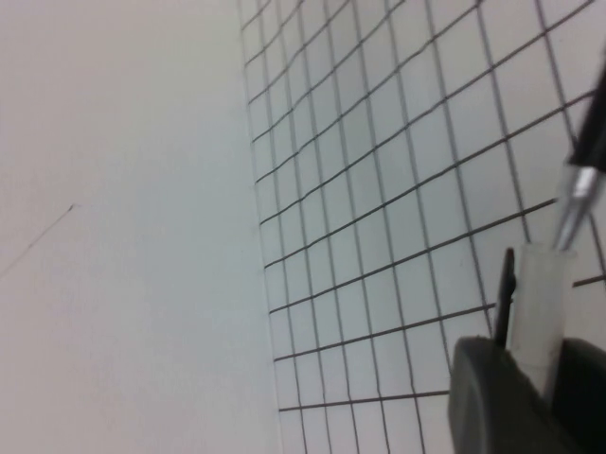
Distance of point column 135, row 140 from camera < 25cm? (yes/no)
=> No.
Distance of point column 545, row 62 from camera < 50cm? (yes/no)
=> Yes.
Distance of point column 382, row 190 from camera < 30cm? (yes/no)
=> No.
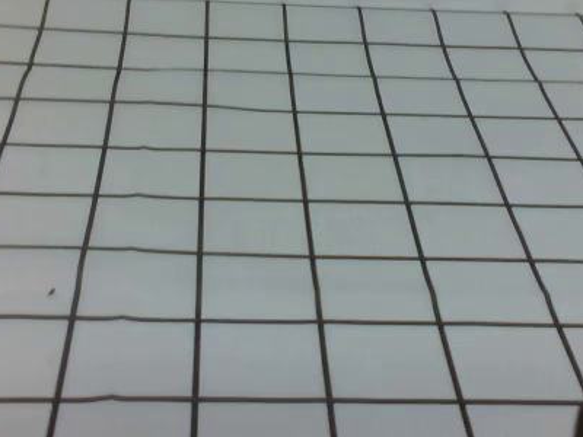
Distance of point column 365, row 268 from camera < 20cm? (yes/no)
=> No.
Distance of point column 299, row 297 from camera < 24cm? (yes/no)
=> No.
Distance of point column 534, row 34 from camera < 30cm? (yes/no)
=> No.
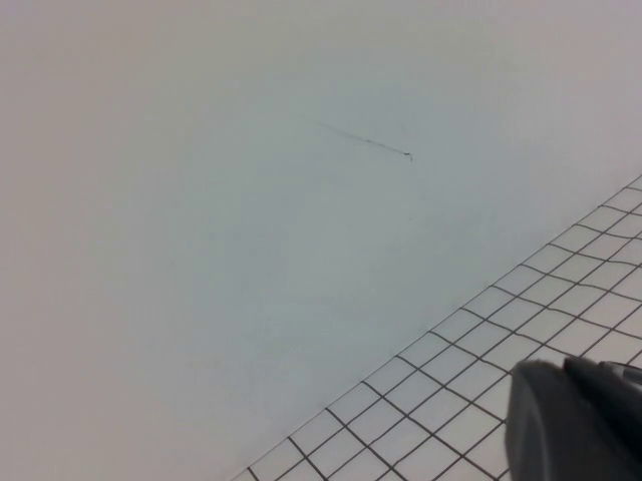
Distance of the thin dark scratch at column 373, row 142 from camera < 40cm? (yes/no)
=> No.
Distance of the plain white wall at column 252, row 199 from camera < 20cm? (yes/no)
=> No.
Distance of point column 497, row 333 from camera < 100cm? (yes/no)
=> Yes.
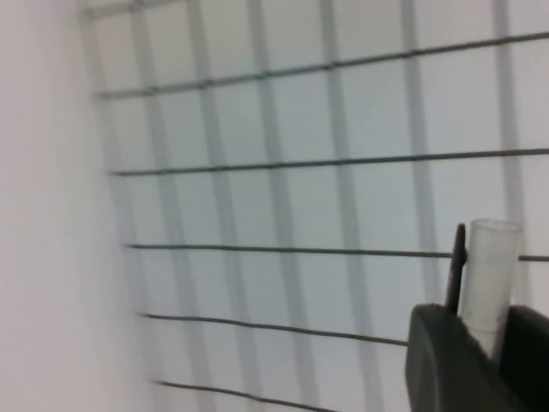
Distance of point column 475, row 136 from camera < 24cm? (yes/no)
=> No.
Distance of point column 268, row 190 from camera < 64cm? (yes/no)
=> Yes.
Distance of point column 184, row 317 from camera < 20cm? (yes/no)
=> No.
